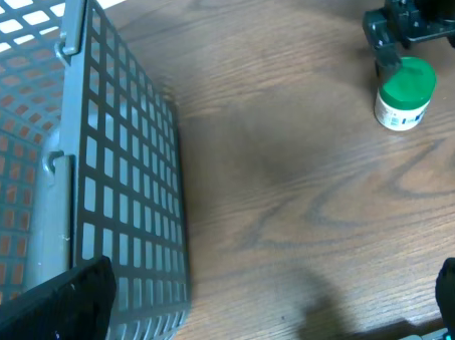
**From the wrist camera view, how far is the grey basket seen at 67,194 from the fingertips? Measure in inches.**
6.5

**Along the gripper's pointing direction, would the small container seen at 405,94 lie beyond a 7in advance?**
yes

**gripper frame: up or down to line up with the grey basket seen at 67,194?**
down

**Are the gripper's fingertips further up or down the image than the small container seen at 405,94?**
down

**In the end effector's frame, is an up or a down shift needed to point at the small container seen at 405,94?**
down

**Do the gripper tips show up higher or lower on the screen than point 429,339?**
higher

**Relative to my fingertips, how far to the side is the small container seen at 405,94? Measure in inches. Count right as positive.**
5.9

